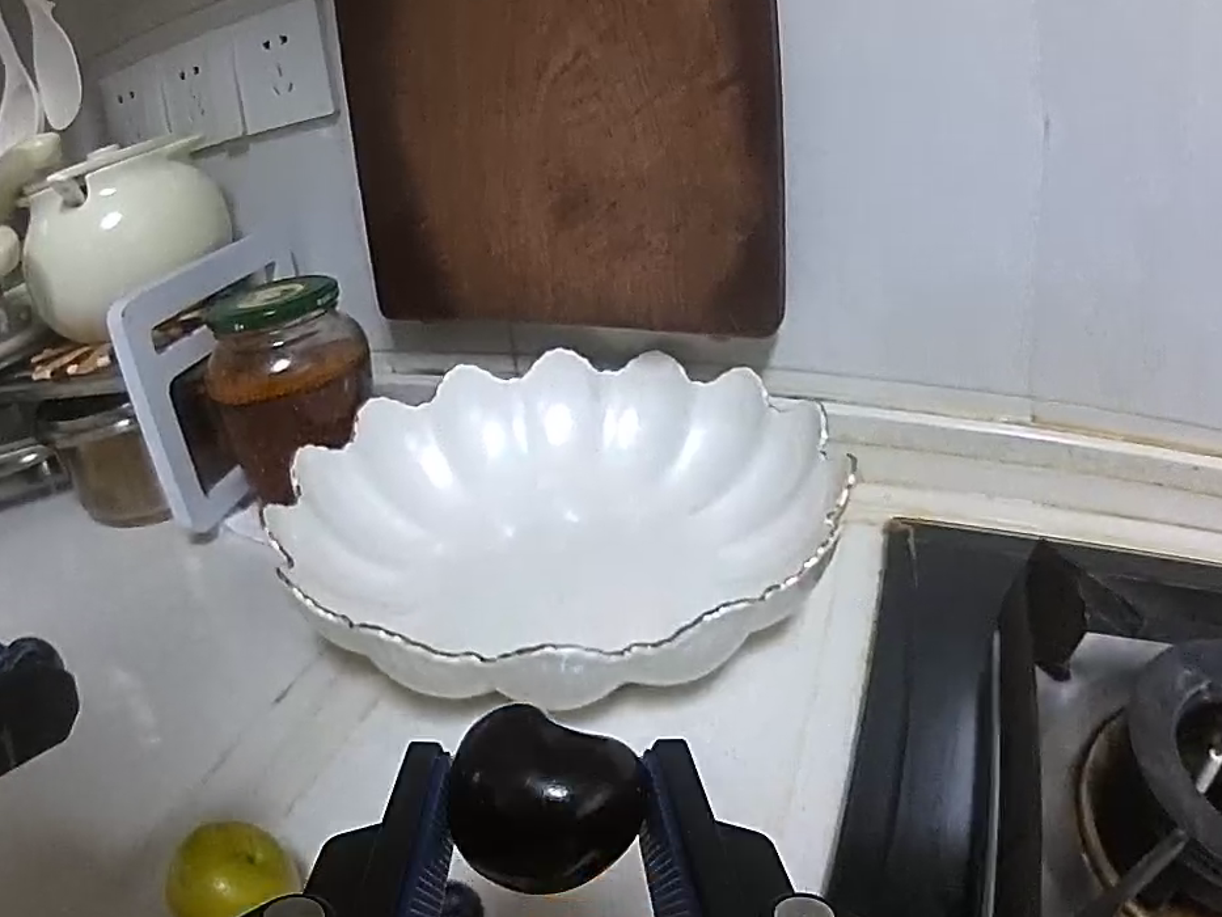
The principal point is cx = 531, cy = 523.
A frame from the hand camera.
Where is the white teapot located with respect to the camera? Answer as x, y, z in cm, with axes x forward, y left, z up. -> (44.3, 27.0, 21.5)
